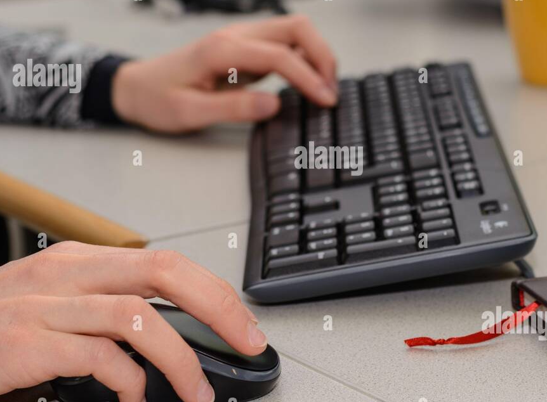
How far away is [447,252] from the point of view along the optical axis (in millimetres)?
531

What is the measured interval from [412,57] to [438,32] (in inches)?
4.9

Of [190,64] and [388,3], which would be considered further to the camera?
[388,3]

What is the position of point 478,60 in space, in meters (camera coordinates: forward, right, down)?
(1.04, 0.23, -0.15)

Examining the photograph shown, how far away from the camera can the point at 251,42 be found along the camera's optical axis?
32.5 inches

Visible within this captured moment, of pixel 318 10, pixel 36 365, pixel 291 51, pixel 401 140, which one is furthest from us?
pixel 318 10

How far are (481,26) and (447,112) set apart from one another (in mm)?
478

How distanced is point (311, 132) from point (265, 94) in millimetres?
73

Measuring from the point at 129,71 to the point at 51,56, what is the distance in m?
0.10

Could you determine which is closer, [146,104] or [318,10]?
[146,104]

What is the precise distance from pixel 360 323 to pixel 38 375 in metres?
0.18

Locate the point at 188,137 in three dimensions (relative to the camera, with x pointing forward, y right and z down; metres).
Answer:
(0.86, -0.08, -0.06)

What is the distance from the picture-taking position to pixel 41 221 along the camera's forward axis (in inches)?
28.1

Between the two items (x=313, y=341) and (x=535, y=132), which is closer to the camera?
(x=313, y=341)

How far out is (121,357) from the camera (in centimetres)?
45

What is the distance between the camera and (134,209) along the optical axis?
69 centimetres

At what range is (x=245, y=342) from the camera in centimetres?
46

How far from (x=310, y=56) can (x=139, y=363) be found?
0.45m

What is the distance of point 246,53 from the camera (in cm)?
82

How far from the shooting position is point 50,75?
928 millimetres

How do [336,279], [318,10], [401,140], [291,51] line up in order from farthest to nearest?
[318,10] → [291,51] → [401,140] → [336,279]

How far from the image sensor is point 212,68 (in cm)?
83

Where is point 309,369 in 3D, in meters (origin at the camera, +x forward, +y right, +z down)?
(0.49, 0.02, 0.09)
